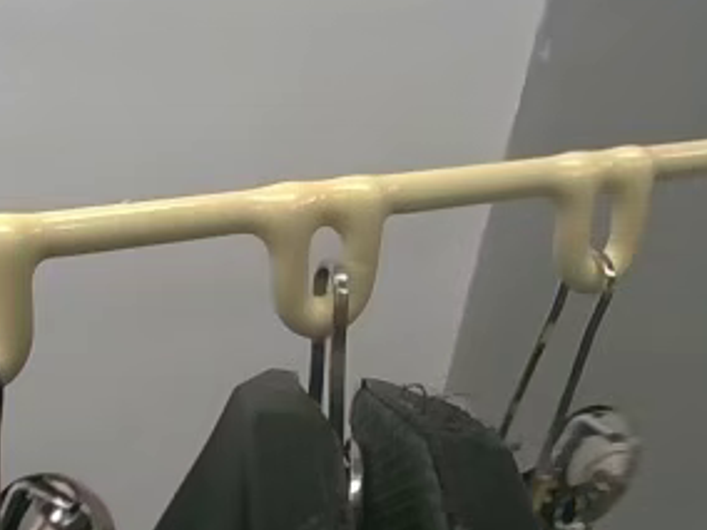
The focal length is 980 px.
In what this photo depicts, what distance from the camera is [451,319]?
35.07 inches

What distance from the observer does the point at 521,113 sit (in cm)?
81.0

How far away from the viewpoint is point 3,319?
4.72 inches

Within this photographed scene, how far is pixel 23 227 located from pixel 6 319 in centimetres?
1.2

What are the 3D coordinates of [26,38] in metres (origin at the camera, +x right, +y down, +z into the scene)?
(-0.200, -0.138, 0.589)

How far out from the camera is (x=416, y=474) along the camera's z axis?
7.8 centimetres

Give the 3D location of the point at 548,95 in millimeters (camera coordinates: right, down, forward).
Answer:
(148, -129, 787)

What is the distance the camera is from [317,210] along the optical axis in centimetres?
12.9

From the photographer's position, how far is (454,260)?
861mm

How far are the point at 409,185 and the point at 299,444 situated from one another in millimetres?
68

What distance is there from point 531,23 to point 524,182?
65.7 cm

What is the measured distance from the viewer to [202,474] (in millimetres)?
80

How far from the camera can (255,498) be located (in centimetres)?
7.2

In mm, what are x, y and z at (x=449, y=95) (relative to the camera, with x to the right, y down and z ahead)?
(71, -128, 773)

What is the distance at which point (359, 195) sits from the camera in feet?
0.44
